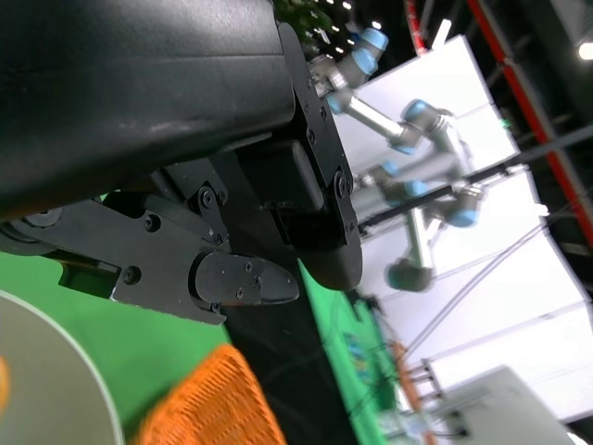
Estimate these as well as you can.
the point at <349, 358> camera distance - 88.4 centimeters.
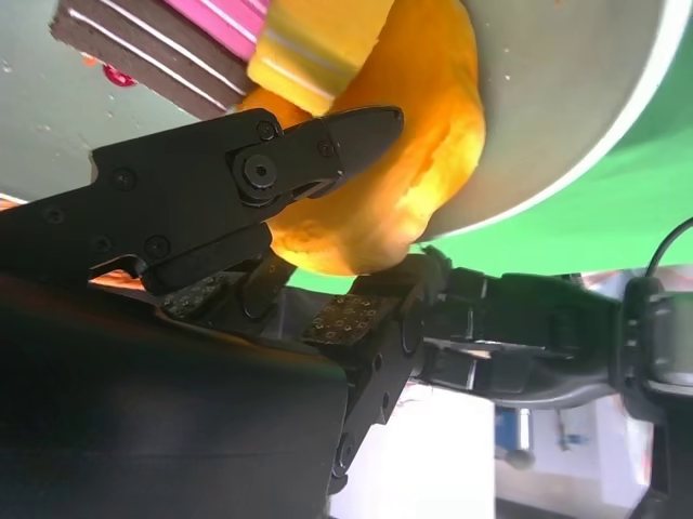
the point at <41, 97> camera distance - 22.7 centimeters.
